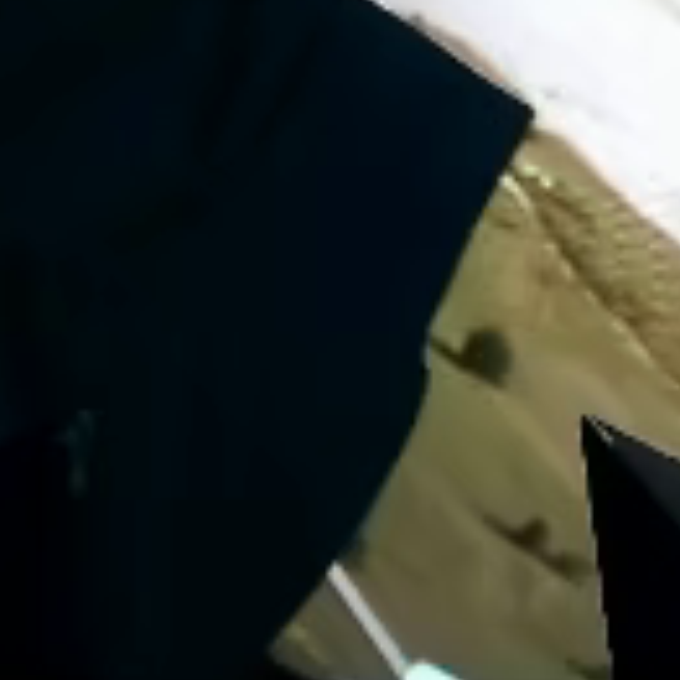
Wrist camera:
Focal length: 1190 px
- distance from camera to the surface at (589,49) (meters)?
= 0.228
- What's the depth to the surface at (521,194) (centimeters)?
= 23.7
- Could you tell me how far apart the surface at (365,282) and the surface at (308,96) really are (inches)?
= 1.6
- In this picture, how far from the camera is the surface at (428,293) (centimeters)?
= 24.8
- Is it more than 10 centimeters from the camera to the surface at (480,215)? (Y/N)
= Y
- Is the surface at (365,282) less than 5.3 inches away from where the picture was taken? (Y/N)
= N
